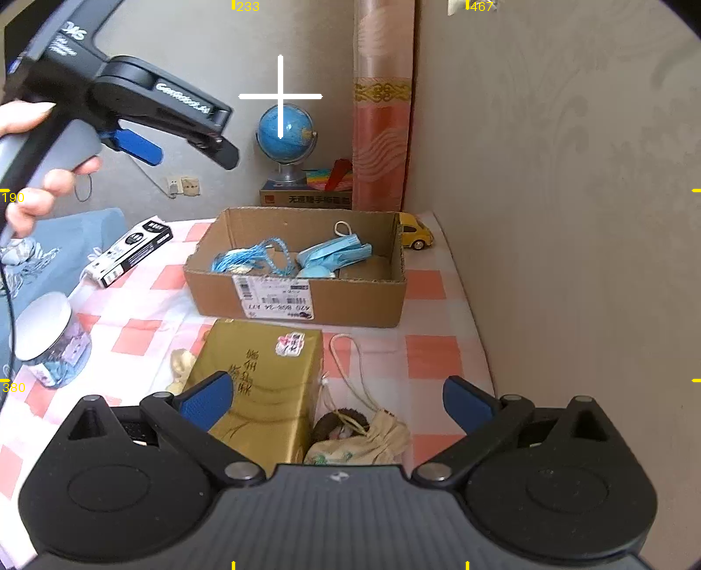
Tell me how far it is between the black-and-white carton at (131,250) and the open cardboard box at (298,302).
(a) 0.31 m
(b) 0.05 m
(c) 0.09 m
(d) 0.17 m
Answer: a
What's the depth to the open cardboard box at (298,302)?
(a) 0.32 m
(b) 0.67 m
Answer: a
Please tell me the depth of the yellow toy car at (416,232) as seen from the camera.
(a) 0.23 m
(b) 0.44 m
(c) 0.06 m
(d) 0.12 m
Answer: b
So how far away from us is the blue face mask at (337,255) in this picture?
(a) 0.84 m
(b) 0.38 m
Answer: b
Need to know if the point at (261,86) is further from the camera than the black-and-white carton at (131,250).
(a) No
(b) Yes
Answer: b
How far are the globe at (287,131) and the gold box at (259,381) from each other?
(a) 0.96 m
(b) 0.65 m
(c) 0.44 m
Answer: a
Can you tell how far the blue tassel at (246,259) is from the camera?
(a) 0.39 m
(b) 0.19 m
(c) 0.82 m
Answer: a
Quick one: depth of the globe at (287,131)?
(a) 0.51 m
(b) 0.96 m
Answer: b
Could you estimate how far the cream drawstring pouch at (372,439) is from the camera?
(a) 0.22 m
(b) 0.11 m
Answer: a
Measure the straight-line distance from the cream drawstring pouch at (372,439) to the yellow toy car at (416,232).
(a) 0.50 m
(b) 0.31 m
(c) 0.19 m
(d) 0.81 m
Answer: b
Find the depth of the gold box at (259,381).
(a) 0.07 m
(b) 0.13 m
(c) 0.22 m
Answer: c
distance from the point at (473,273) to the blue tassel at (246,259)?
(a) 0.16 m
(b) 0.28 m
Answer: b
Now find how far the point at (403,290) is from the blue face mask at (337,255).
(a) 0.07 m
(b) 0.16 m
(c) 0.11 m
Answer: c
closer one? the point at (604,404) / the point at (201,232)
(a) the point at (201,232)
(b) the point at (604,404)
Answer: b
